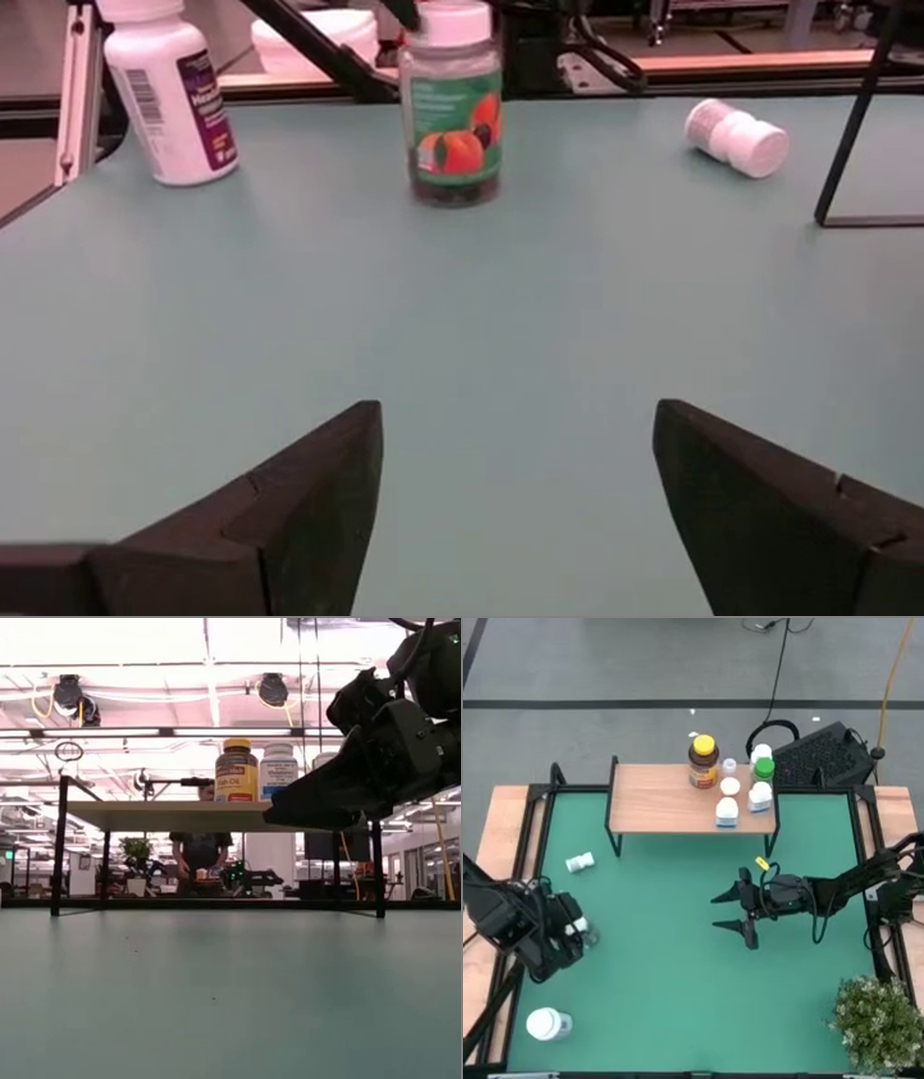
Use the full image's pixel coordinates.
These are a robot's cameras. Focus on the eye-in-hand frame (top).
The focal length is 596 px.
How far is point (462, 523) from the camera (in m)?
0.203
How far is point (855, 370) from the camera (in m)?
0.252
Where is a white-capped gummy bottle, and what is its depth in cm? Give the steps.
Position in the image: (452, 100)
Opposite edges: (402, 100), (501, 100)
Size in pixels = 501 - 402 = 99 px
Real size ≈ 5.9 cm
Distance from the camera = focal length · real size / size in pixels = 596 · 5.9 / 99 = 35.5 cm
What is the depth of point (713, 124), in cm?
41.2
